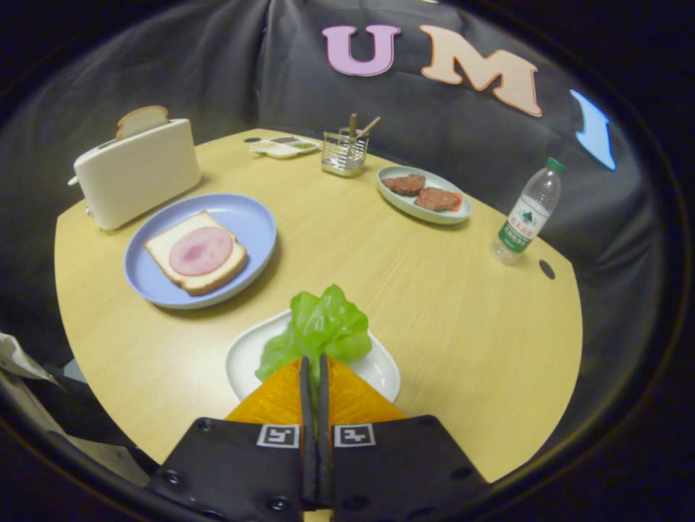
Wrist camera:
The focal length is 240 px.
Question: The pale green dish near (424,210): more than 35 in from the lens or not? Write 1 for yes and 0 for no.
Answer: 0

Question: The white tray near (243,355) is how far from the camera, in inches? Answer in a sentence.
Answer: From where the picture was taken, the white tray near (243,355) is about 7.3 in away.

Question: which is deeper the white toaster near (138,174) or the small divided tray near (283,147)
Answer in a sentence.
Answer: Measured from the camera, the farther of the white toaster near (138,174) and the small divided tray near (283,147) is the small divided tray.

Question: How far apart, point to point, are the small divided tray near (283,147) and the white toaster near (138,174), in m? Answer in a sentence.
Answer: In the real scene, the small divided tray near (283,147) and the white toaster near (138,174) are separated by 0.382 m, point to point.

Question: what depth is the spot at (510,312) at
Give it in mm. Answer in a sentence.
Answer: Seen from the camera, the spot at (510,312) lies at a depth of 290 mm.

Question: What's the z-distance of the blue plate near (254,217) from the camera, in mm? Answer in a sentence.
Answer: From the lens, the blue plate near (254,217) is about 311 mm away.

